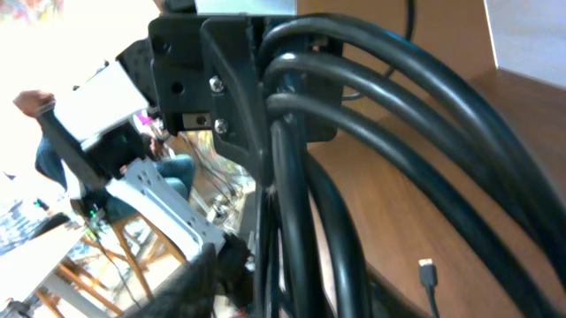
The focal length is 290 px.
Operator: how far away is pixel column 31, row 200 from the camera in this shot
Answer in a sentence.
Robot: From the look of it, pixel column 31, row 200 is 201.4 cm from the camera.
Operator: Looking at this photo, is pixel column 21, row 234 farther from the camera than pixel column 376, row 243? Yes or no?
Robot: yes
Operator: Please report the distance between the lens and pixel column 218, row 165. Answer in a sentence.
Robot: The distance between the lens and pixel column 218, row 165 is 288.7 cm.
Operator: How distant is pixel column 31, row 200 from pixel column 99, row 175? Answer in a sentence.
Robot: The Euclidean distance from pixel column 99, row 175 to pixel column 31, row 200 measures 222.1 cm.
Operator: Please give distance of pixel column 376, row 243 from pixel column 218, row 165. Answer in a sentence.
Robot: Pixel column 376, row 243 and pixel column 218, row 165 are 246.9 cm apart.
